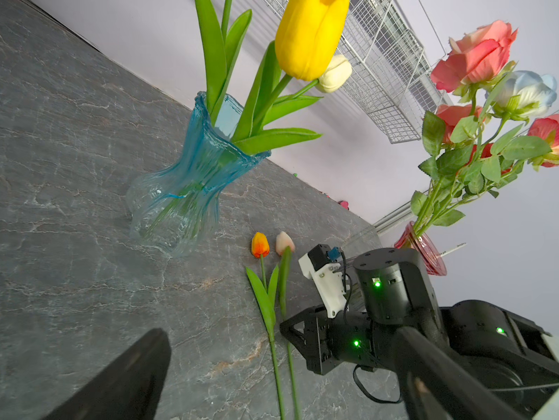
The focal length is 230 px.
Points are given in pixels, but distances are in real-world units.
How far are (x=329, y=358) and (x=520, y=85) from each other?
1.513ft

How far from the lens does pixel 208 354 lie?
0.293 metres

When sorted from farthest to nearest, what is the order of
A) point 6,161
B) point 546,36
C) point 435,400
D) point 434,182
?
point 546,36
point 434,182
point 6,161
point 435,400

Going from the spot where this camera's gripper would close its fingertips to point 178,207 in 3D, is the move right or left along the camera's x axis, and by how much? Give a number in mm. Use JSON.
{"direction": "left", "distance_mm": 115}

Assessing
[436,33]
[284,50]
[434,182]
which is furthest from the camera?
[436,33]

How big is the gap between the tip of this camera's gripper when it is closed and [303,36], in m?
0.138

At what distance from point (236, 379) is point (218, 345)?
0.044 meters

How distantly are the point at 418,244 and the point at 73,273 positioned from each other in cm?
47.0

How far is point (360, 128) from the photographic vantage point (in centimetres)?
65.4

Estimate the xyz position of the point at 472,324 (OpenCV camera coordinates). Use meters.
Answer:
(0.169, 0.094, 0.209)

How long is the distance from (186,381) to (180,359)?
22 mm

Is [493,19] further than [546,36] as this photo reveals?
No

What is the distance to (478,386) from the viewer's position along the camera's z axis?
0.064m

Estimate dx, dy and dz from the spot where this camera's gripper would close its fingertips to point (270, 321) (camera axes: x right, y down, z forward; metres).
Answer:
(-0.012, 0.111, 0.269)

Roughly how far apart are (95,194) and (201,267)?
0.163 meters

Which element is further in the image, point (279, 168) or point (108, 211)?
point (279, 168)

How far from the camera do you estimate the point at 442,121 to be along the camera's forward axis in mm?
333

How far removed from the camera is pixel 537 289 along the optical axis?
1.919 feet

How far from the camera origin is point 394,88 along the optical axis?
582 mm

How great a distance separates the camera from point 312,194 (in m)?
0.719

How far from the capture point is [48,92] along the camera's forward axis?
32.4cm

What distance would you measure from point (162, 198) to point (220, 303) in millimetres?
163

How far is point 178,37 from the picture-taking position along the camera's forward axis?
45.7 cm

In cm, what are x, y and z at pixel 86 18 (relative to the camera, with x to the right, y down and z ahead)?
(-35.1, -32.6, 41.8)

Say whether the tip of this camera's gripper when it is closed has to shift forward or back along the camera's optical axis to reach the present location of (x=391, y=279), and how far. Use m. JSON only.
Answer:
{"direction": "forward", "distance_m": 0.133}

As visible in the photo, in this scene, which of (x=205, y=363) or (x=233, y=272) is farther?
(x=233, y=272)

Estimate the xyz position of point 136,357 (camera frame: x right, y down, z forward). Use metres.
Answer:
(-0.050, 0.048, 0.082)
